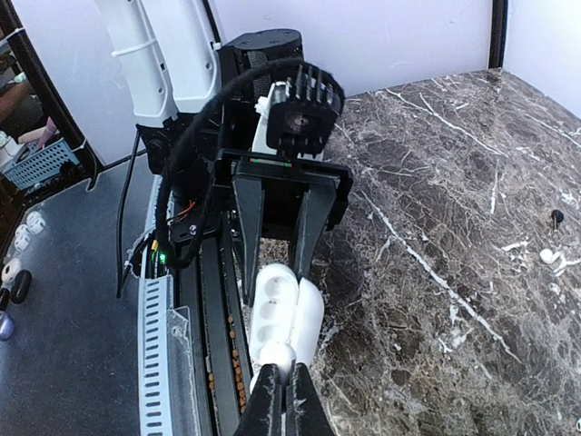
* **depth gap the spot at (425, 171) vs the spot at (243, 48):** 17.6 cm
* **the spot at (529, 297) distance to camera:** 24.5 cm
* **distance from camera to the spot at (100, 381):** 28.1 cm
* **distance camera to the spot at (290, 101):** 14.3 cm
* **foreground pick, the spot at (270, 173) vs the spot at (309, 144):** the spot at (309, 144)
* **range the spot at (529, 297) to the spot at (100, 381):** 47.8 cm
